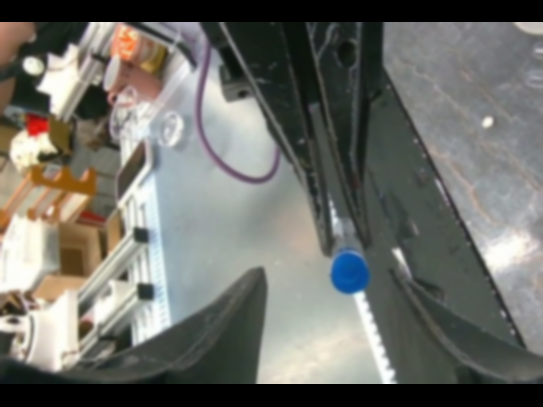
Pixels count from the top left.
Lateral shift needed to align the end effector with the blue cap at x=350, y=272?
right: 0.8 cm
